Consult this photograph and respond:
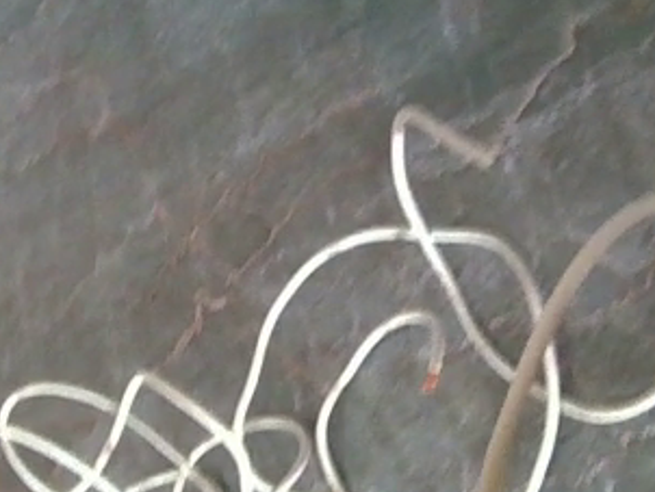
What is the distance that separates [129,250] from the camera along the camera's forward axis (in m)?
0.22

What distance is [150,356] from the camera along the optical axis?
211 millimetres

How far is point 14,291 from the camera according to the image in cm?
26.4

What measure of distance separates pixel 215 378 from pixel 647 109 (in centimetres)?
11.3

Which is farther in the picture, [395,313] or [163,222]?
[163,222]

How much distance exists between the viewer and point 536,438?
134mm

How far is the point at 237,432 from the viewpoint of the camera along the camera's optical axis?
0.613ft

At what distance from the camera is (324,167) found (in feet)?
0.57

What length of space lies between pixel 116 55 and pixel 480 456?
14.8 centimetres

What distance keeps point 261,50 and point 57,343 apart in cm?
10.8

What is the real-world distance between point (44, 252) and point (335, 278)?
0.388 feet

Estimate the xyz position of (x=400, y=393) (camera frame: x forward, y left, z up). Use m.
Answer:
(0.155, -0.013, -0.027)

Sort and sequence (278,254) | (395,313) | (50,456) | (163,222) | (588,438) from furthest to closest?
(50,456) → (163,222) → (278,254) → (395,313) → (588,438)

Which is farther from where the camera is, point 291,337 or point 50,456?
point 50,456

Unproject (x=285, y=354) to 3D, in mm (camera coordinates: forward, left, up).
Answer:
(177, 8, -22)

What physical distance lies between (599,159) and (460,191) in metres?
0.03

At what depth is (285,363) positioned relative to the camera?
0.18m

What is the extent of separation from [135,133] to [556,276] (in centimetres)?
12.7

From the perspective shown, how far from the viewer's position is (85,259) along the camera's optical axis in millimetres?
236

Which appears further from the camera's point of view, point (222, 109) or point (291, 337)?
point (222, 109)

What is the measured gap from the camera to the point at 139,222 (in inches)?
8.60

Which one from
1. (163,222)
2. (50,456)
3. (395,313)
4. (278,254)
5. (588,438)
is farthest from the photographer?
(50,456)

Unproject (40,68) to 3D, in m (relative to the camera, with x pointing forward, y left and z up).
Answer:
(0.261, 0.085, 0.053)
